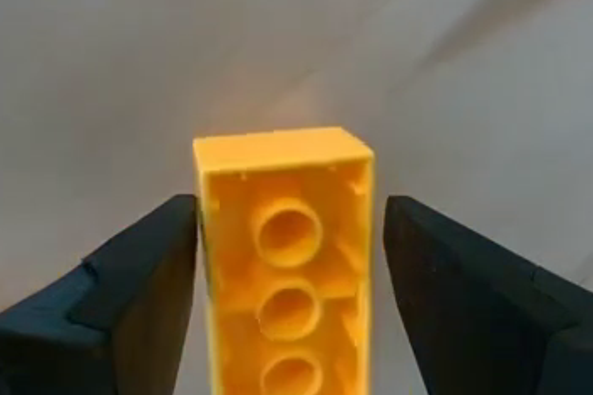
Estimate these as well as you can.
I need the distance between the fingertips and the yellow-orange block at [282, 279].
0.013 m
